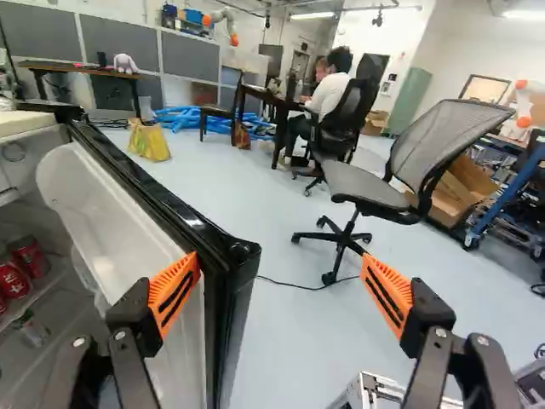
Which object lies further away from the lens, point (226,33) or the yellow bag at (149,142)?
point (226,33)
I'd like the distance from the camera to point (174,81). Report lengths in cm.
299.6 cm
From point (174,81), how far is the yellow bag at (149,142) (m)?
1.674 m
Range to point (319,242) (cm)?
150.8 cm
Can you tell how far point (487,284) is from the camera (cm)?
146.4 cm
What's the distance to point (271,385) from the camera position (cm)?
74.7 cm
